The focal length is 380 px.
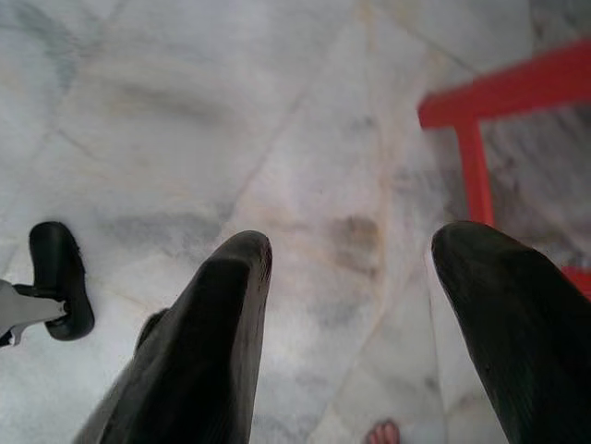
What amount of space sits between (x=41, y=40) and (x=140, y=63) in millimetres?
151

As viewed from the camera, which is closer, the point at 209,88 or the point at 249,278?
the point at 249,278

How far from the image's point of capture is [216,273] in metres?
0.069

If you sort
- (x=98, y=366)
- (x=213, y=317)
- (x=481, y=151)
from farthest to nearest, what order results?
(x=98, y=366)
(x=481, y=151)
(x=213, y=317)

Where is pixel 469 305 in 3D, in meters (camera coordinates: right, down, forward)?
(0.037, 0.019, 0.080)

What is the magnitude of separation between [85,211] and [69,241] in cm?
5.3

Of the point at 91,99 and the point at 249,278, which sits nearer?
the point at 249,278

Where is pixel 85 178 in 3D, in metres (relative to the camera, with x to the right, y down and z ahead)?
(-0.335, -0.064, 0.589)

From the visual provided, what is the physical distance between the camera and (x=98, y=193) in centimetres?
59.2

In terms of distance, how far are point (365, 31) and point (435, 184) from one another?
0.282 m

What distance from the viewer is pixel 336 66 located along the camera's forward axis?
0.613 m

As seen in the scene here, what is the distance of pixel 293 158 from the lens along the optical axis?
62.0 cm

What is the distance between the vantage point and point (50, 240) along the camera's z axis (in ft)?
1.866

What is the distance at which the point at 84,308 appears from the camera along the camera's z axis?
23.08 inches

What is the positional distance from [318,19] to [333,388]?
2.043 feet

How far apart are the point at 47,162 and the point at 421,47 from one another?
2.087 ft

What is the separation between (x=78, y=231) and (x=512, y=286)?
65.6 centimetres

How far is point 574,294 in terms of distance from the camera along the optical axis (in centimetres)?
6.1

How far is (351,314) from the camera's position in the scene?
2.125 ft

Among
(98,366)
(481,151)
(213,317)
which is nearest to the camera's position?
(213,317)

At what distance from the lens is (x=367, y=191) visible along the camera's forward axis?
0.636 m

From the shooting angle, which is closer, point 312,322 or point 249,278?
point 249,278

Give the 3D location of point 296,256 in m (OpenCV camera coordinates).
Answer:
(0.001, 0.064, 0.633)
